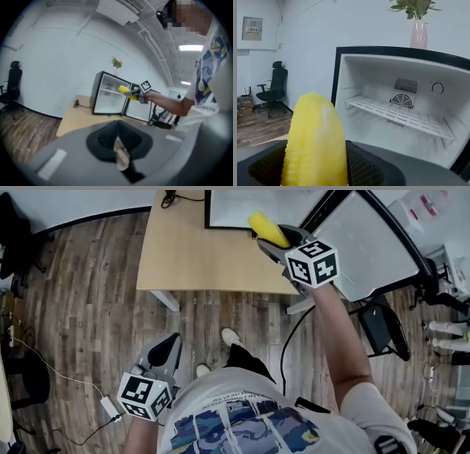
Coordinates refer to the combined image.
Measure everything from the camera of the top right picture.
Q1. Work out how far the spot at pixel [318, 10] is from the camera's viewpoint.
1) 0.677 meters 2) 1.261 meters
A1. 2

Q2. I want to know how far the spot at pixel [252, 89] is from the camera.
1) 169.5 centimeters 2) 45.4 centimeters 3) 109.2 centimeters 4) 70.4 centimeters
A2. 1

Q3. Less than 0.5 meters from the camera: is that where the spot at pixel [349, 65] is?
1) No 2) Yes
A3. 2

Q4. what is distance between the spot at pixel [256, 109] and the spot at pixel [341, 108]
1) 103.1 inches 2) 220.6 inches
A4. 1

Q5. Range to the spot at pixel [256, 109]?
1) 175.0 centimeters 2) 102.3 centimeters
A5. 1

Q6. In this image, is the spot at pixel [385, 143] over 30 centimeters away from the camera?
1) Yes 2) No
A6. 1

